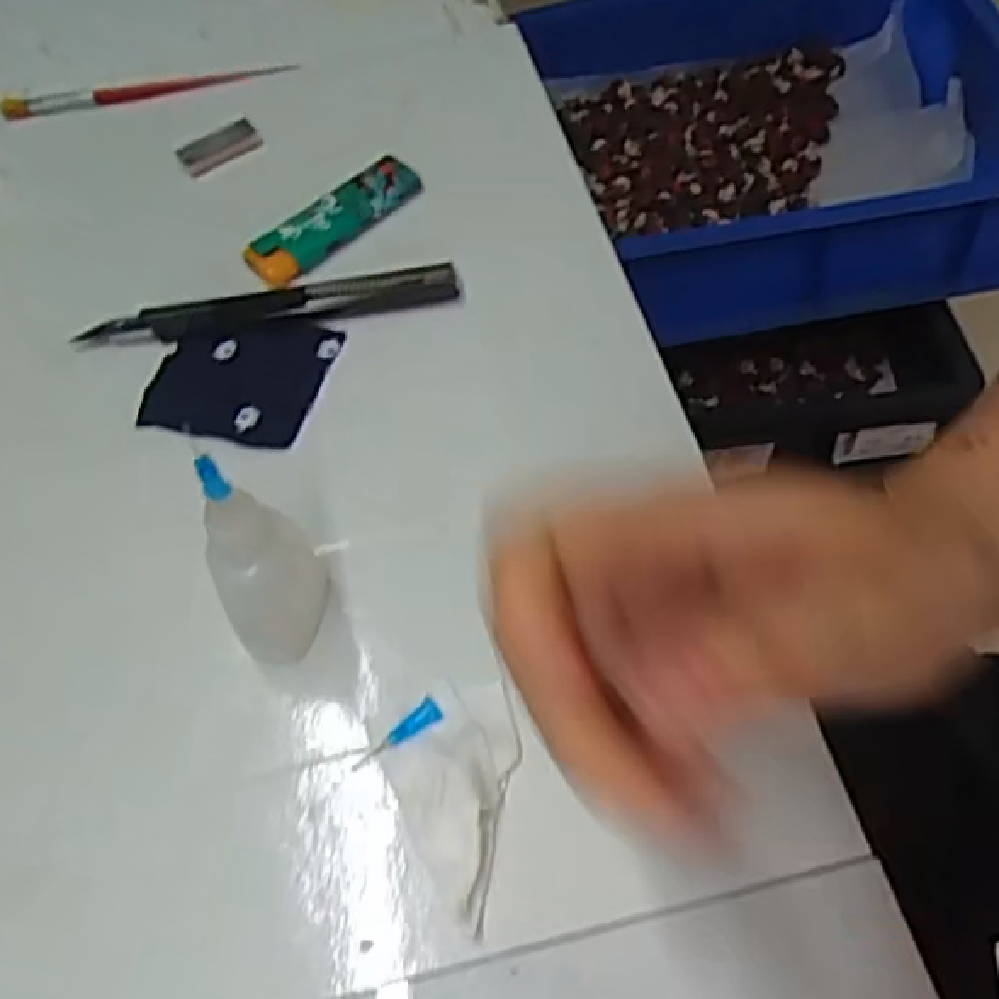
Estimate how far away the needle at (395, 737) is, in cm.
28.9
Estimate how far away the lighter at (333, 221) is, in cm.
40.3
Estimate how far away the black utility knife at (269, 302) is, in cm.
37.9
